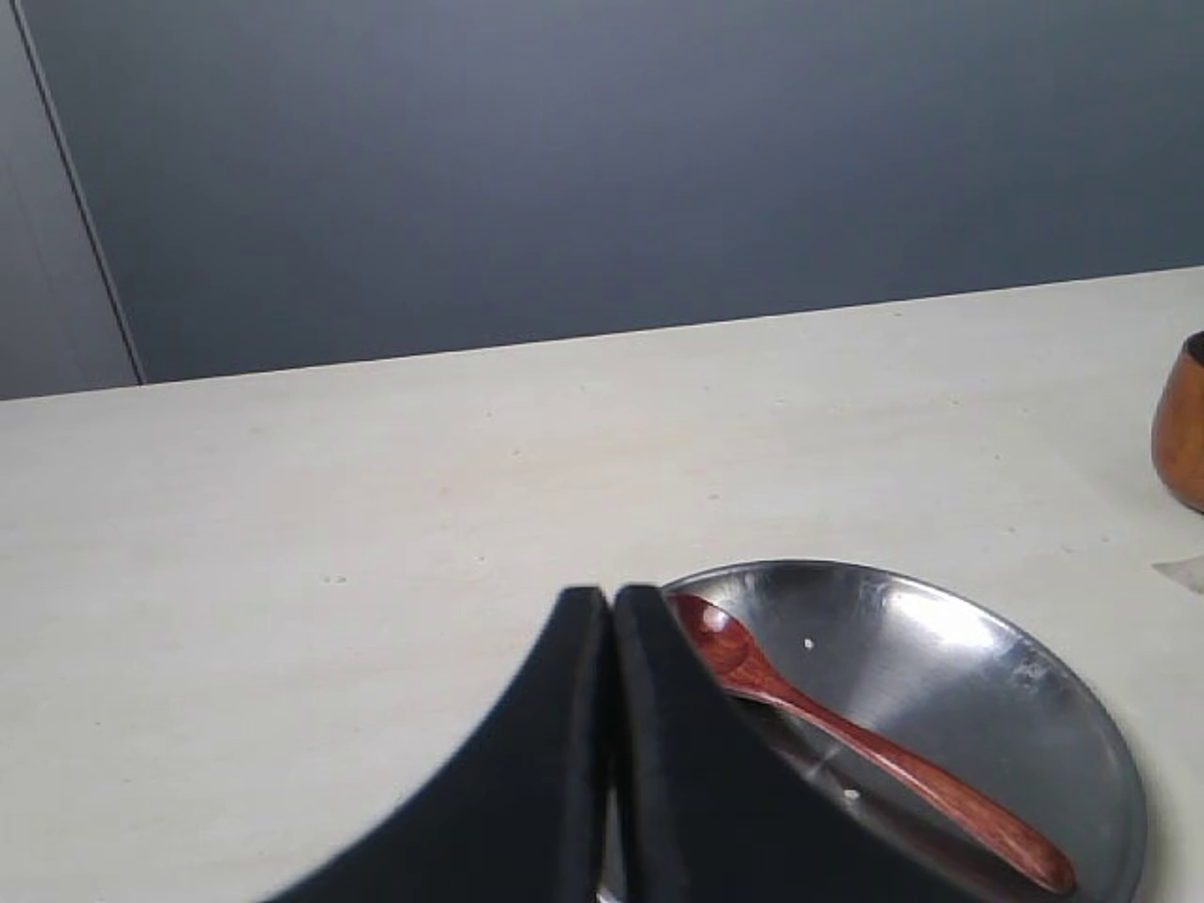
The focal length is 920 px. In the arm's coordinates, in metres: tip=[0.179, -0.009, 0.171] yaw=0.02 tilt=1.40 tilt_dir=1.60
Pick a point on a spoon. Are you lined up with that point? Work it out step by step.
Spoon: pixel (847, 736)
Going straight down, the gripper lands: below the picture
Error right in the picture ≈ 0.081 m
Error up in the picture ≈ 0.139 m
Picture right, in the arm's axes = (cos(yaw), sin(yaw)) = (cos(0.02), sin(0.02)) = (1.000, 0.020)
Picture up, in the arm's axes = (-sin(yaw), cos(yaw)) = (-0.020, 1.000)
Move = error right * picture right + error up * picture up = 0.081 * (1.000, 0.020) + 0.139 * (-0.020, 1.000) = (0.078, 0.141) m
New position = tip + move = (0.179, -0.009) + (0.078, 0.141) = (0.257, 0.132) m
Distance to move = sqrt(0.078^2 + 0.141^2) = 0.161 m
Lined up (within 0.02 m)? 0.161 >= 0.02, so no
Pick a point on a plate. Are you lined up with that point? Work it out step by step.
Plate: pixel (1018, 697)
Going straight down, the gripper lands: below the picture
Error right in the picture ≈ 0.147 m
Error up in the picture ≈ 0.158 m
Picture right, in the arm's axes = (cos(yaw), sin(yaw)) = (cos(0.02), sin(0.02)) = (1.000, 0.020)
Picture up, in the arm's axes = (-sin(yaw), cos(yaw)) = (-0.020, 1.000)
Move = error right * picture right + error up * picture up = 0.147 * (1.000, 0.020) + 0.158 * (-0.020, 1.000) = (0.144, 0.161) m
New position = tip + move = (0.179, -0.009) + (0.144, 0.161) = (0.323, 0.152) m
Distance to move = sqrt(0.144^2 + 0.161^2) = 0.216 m
Lined up (within 0.02 m)? 0.216 >= 0.02, so no
